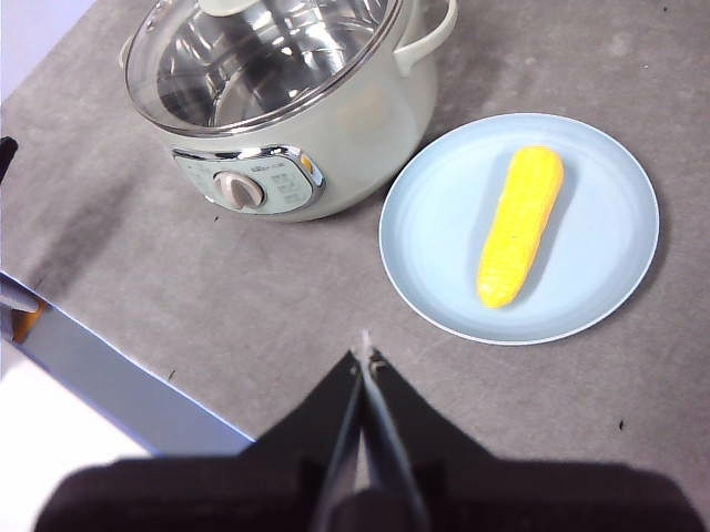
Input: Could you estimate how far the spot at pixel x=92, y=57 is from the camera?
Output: about 70.2 cm
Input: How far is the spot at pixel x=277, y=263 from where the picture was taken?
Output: about 44.9 cm
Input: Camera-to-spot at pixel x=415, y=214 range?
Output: about 42.0 cm
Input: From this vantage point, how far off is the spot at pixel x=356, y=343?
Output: about 39.2 cm
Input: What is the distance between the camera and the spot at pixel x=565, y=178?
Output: about 39.8 cm
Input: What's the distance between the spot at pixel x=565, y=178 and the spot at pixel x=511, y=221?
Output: about 7.7 cm
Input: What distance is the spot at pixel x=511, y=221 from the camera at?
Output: about 35.7 cm
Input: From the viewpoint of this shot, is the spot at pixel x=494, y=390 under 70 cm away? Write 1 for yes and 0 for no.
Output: 1
